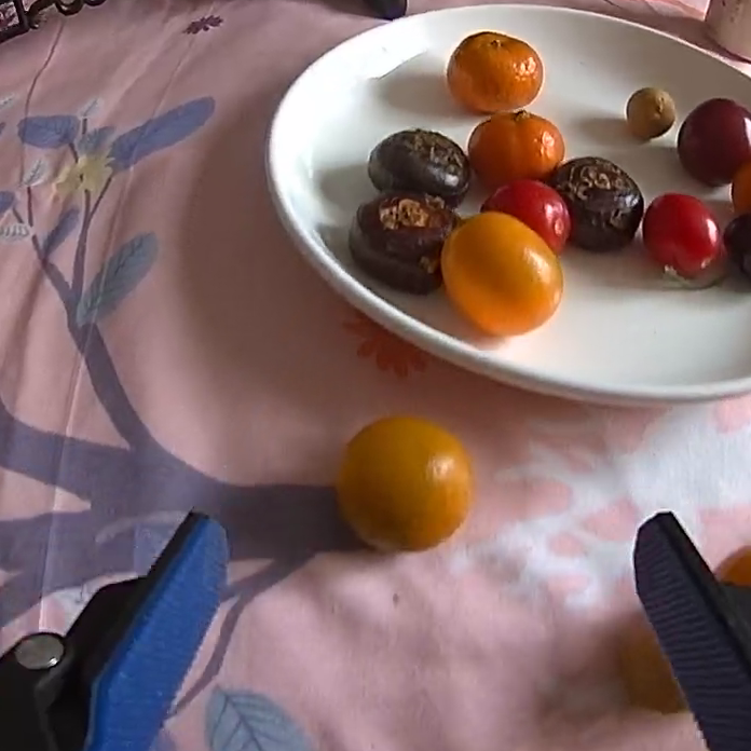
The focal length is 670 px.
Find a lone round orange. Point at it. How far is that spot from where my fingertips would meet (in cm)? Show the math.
Where the fingertips would meet: pixel (427, 518), depth ≈ 13.1 cm
Lone round orange: pixel (406, 482), depth ≈ 16.2 cm
Ahead = object depth - fingertip depth = 16.2 - 13.1 = 3.1 cm
Right of the fingertips ≈ -0.5 cm
Down from the fingertips ≈ -0.1 cm
Distance = sqrt(ahead^2 + right^2 + down^2) = sqrt(3.1^2 + (-0.5)^2 + (-0.1)^2) = 3.1 cm
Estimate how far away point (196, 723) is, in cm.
14.6
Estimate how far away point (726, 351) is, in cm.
21.8
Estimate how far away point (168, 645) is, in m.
0.088
